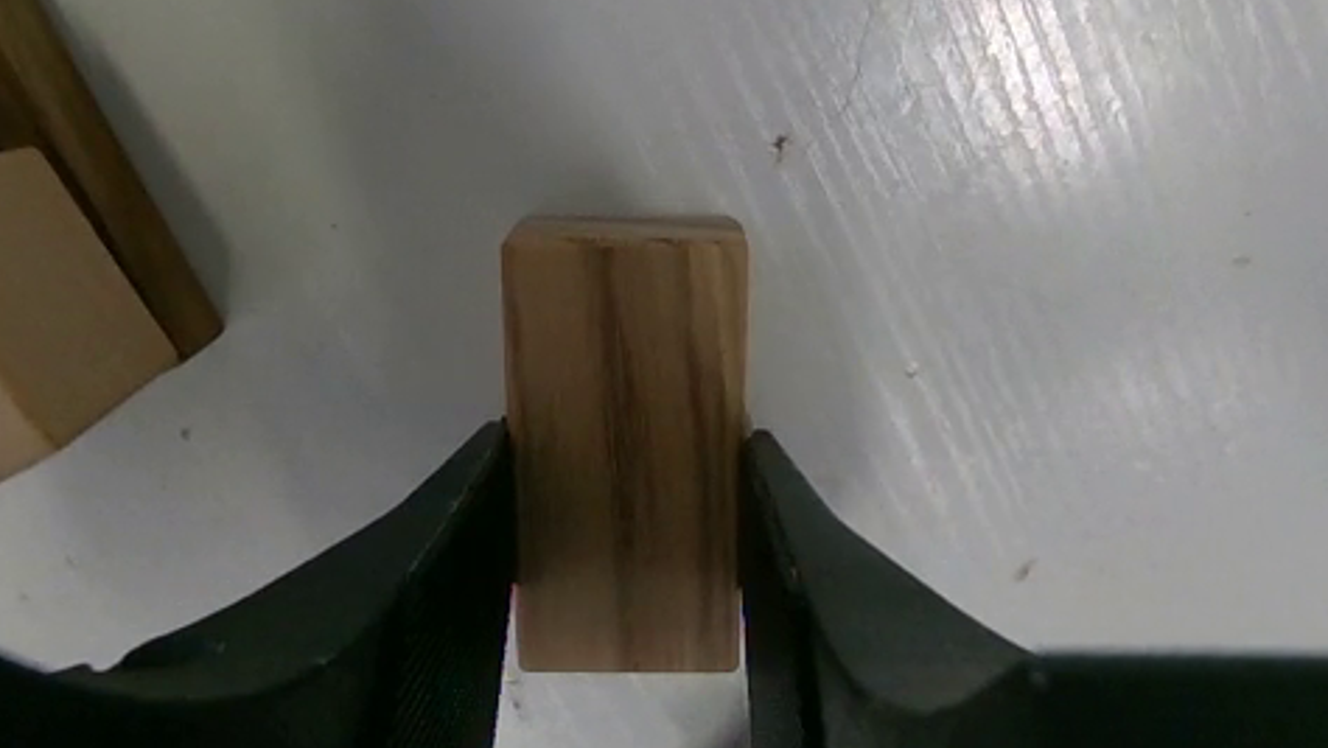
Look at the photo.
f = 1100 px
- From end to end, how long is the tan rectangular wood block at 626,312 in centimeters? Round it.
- around 6 cm
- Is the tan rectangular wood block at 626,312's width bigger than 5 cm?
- no
